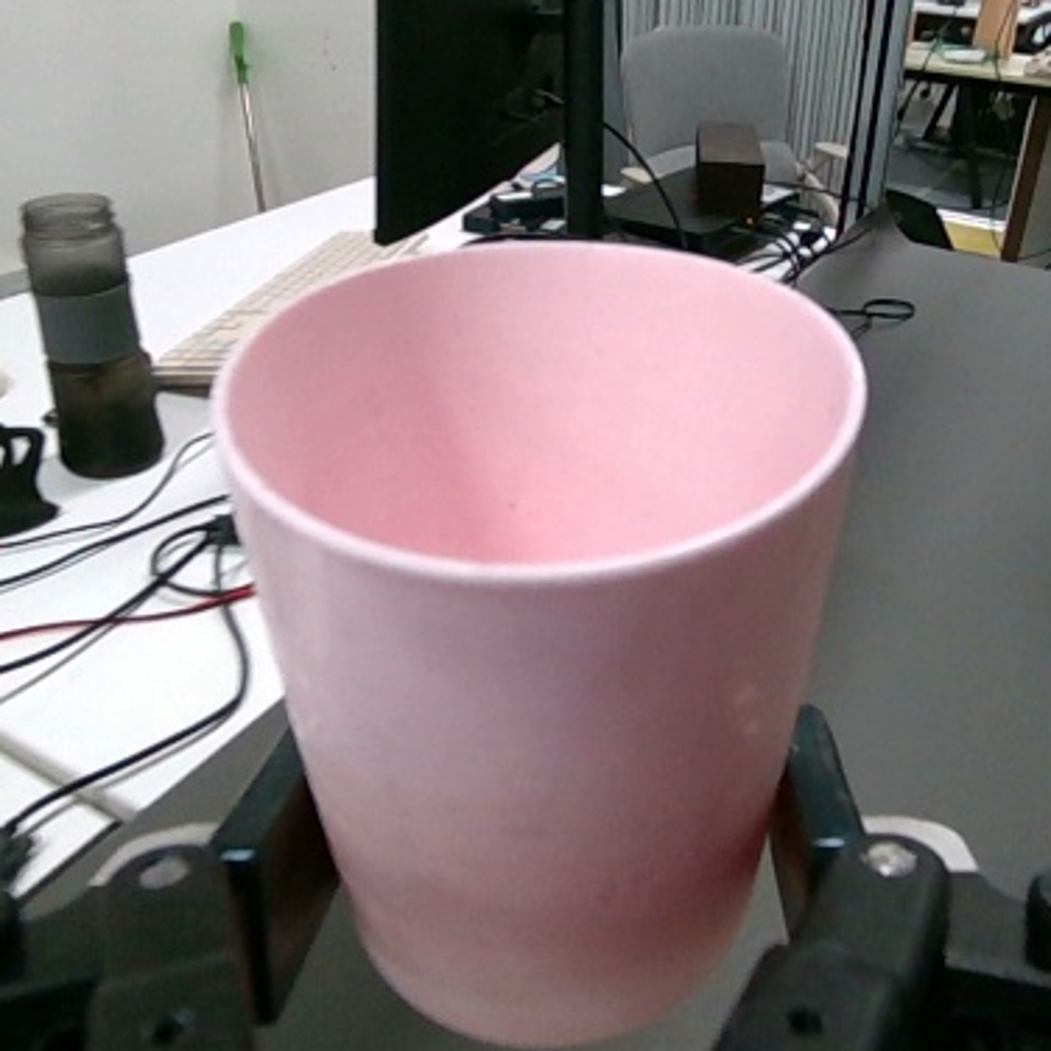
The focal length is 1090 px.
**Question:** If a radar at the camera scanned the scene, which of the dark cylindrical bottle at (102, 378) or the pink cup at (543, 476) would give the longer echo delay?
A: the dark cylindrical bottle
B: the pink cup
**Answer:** A: the dark cylindrical bottle

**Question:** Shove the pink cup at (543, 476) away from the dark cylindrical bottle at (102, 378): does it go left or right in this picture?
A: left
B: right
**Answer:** B: right

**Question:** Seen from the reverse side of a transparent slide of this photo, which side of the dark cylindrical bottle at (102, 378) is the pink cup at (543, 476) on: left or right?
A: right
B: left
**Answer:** B: left

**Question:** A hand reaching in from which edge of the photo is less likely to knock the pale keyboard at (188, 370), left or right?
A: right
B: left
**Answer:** A: right

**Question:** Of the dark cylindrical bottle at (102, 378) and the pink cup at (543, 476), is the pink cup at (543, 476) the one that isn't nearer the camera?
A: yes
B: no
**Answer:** B: no

